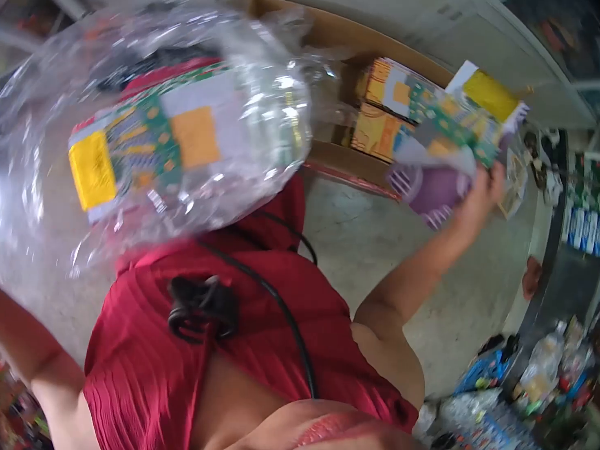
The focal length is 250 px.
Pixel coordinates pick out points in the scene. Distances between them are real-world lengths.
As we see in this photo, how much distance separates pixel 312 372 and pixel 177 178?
9.66 inches

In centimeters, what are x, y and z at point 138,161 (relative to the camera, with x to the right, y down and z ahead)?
(-19.4, -8.0, 25.3)

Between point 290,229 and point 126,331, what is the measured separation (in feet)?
1.23

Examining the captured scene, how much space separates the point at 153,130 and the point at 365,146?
0.61 meters

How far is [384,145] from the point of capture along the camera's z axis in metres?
0.72

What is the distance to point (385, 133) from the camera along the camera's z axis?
2.347ft

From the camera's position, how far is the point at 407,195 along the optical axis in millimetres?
403

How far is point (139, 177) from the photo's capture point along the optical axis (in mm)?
257

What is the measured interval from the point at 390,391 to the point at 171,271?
20.8 cm

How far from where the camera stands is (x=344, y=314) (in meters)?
0.25

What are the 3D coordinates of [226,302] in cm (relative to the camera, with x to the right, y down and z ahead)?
(-5.1, 5.4, 16.5)

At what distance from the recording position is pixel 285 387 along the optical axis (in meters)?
0.14

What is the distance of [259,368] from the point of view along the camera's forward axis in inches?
5.97

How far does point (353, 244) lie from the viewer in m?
0.89

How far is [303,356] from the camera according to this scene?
161 mm

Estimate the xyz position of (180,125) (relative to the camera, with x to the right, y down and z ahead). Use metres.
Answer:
(-0.134, -0.115, 0.247)

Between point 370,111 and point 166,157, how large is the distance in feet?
2.06
